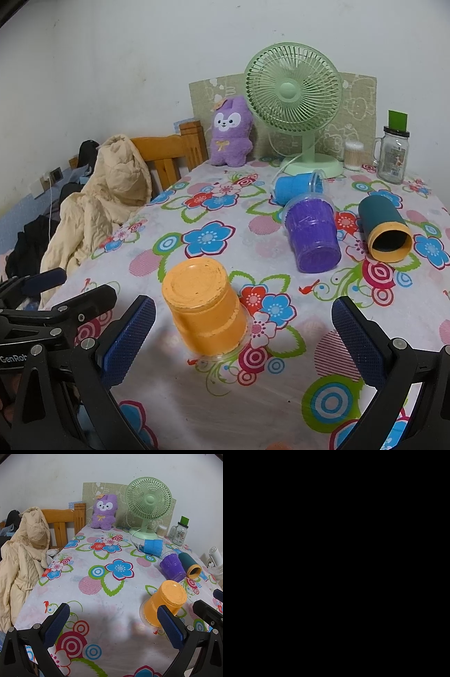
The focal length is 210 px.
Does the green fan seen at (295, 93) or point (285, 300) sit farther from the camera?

the green fan seen at (295, 93)

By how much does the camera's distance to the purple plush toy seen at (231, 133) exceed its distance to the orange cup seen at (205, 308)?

43.6 cm

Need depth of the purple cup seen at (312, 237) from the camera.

22.2 cm

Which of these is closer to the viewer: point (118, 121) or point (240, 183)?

point (240, 183)

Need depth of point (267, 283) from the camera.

24.2 cm

